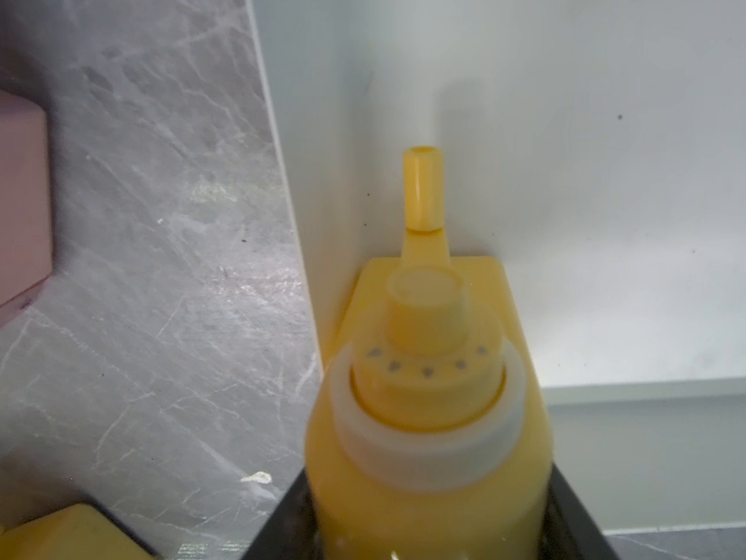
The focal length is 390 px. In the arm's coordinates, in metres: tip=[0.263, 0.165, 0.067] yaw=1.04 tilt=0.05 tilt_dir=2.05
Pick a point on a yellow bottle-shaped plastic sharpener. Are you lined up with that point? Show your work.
Yellow bottle-shaped plastic sharpener: pixel (428, 429)
Where the gripper would land: (429, 332)
Gap right in the image ~ -0.001 m
Gap up in the image ~ 0.033 m (measured in the arm's xy plane; from this camera angle, the point appears below the landing spot)
Image right, in the arm's axes = (cos(yaw), sin(yaw)) = (cos(1.04), sin(1.04)) = (0.506, 0.862)
Image up, in the arm's axes = (-sin(yaw), cos(yaw)) = (-0.862, 0.506)
Move = gap right * image right + gap up * image up = -0.001 * (0.506, 0.862) + 0.033 * (-0.862, 0.506) = (-0.029, 0.016) m
Goal = tip + move = (0.263, 0.165) + (-0.029, 0.016) = (0.234, 0.181) m
Distance to move = sqrt((-0.029)**2 + 0.016**2) = 0.033 m
Lined up (within 0.02 m)? 0.033 >= 0.02, so no
